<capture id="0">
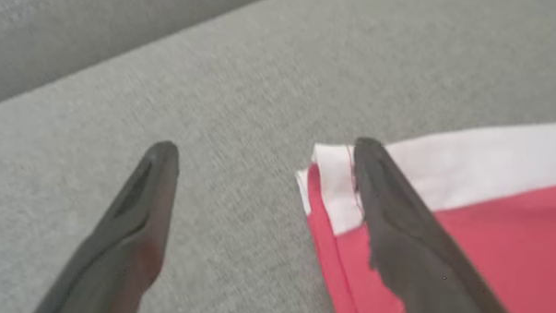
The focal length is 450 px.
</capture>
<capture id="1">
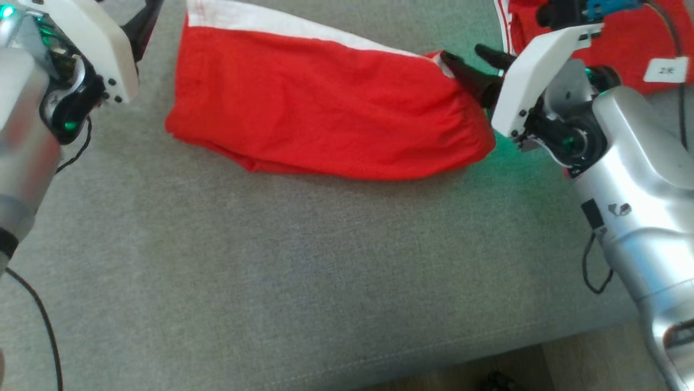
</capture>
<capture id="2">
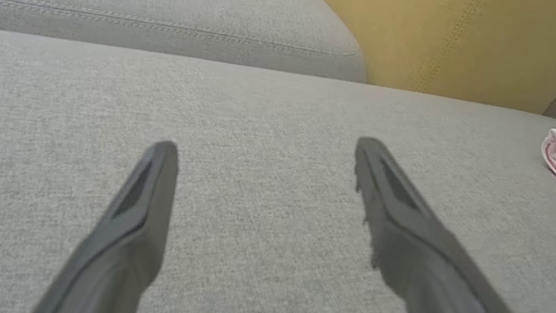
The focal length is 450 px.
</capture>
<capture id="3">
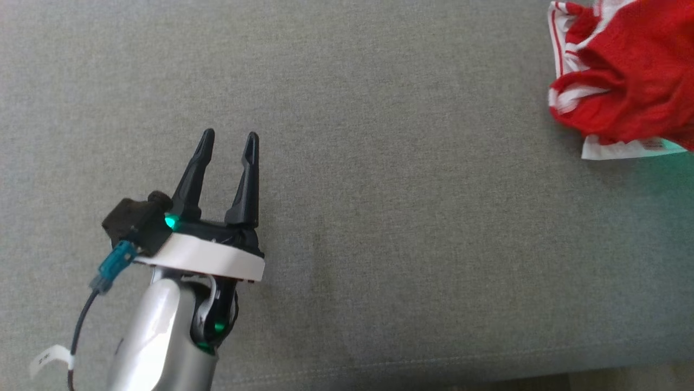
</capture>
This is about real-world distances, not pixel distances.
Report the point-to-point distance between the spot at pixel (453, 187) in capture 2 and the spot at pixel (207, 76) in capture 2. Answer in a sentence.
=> The 3D distance between the spot at pixel (453, 187) in capture 2 and the spot at pixel (207, 76) in capture 2 comes to 0.195 m.
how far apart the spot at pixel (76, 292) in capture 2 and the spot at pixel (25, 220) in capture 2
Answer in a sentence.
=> Measured point to point, the spot at pixel (76, 292) in capture 2 and the spot at pixel (25, 220) in capture 2 are 0.134 m apart.
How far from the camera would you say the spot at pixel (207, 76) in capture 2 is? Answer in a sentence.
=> By my estimate, the spot at pixel (207, 76) in capture 2 is 0.342 m from the camera.
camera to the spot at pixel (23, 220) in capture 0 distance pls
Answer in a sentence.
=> The distance from the camera to the spot at pixel (23, 220) in capture 0 is 0.179 m.
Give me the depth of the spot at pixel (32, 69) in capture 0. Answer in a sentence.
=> From the lens, the spot at pixel (32, 69) in capture 0 is about 0.302 m away.
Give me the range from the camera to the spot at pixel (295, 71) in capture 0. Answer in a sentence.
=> Relative to the camera, the spot at pixel (295, 71) in capture 0 sits at a depth of 0.223 m.
